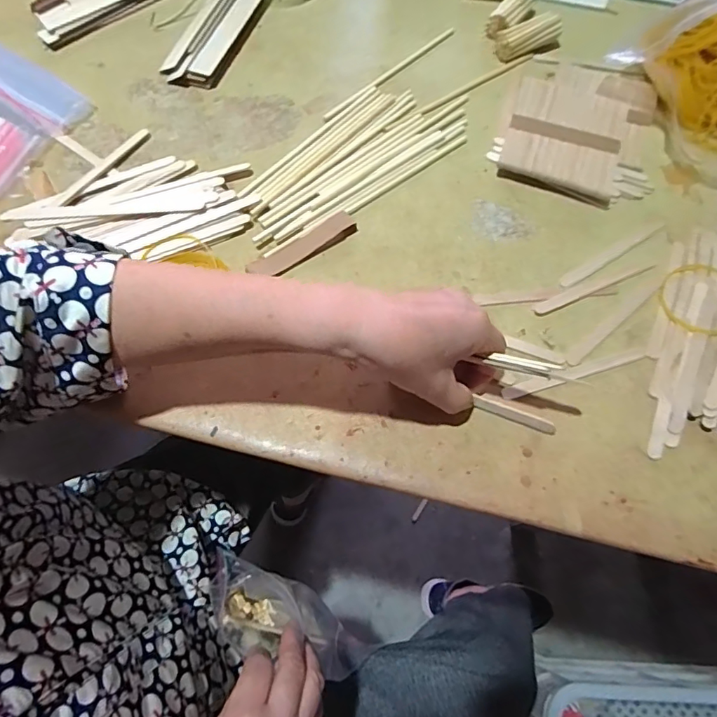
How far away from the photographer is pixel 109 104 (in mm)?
492

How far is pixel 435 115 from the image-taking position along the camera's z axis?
49.1 centimetres

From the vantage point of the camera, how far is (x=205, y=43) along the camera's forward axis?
0.507 meters

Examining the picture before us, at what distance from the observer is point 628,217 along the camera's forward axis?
44.3 cm

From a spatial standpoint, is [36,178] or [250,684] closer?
[250,684]

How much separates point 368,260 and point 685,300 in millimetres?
260

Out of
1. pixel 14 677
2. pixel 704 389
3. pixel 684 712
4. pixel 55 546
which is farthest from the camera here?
pixel 684 712

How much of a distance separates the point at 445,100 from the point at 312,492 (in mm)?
767

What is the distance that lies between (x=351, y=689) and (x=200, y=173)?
517 mm

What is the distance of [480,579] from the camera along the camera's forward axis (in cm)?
98.0

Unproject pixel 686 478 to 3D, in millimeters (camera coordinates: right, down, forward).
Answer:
(230, 84, 342)

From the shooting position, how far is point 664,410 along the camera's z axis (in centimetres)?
35.9

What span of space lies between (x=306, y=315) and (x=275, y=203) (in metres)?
0.196

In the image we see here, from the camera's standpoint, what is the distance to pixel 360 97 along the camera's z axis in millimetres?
499

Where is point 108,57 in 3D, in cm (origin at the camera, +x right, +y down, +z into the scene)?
(-26.6, -32.0, 52.0)

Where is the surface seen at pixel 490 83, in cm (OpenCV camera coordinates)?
(14.0, -29.1, 51.7)

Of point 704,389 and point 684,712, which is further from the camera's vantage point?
point 684,712

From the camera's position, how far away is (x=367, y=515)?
1.048 m

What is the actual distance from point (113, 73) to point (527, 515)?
0.575m

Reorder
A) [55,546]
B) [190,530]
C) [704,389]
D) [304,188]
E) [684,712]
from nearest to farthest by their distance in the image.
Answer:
[55,546]
[704,389]
[304,188]
[190,530]
[684,712]

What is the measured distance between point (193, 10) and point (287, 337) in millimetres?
489

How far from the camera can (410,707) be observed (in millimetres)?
477

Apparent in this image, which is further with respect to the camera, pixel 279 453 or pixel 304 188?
pixel 304 188
